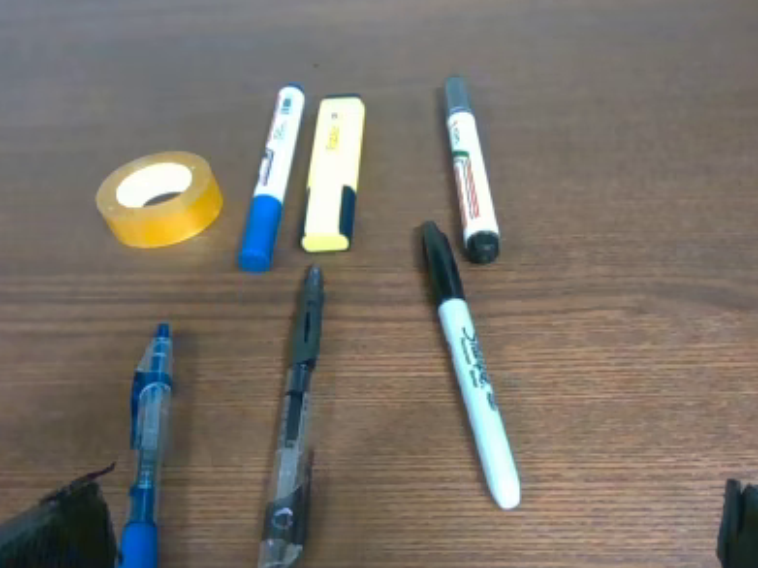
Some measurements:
whats the distance to the yellow highlighter near (340,115) from the gripper fingers
Measure in centimeters. No need to be exact.
Answer:
Looks like 29 centimeters.
The black cap near (439,258), the yellow tape roll near (159,225): which is nearer to the fingertips?
Answer:
Pretty sure it's the black cap.
